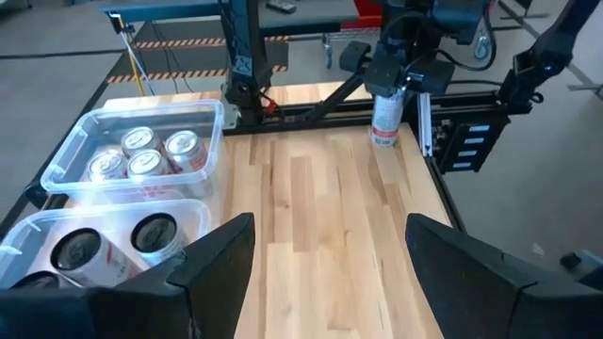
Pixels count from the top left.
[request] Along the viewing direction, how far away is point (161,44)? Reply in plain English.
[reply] Looks like 2.81m.
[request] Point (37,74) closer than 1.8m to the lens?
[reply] No.
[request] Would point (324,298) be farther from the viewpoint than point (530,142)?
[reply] No.
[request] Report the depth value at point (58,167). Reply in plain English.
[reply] Its depth is about 0.47m.
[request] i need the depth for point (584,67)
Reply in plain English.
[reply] That's 2.31m.
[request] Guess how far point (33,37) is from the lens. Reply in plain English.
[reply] 3.11m from the camera.
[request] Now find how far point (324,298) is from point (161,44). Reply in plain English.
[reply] It comes to 3.05m.
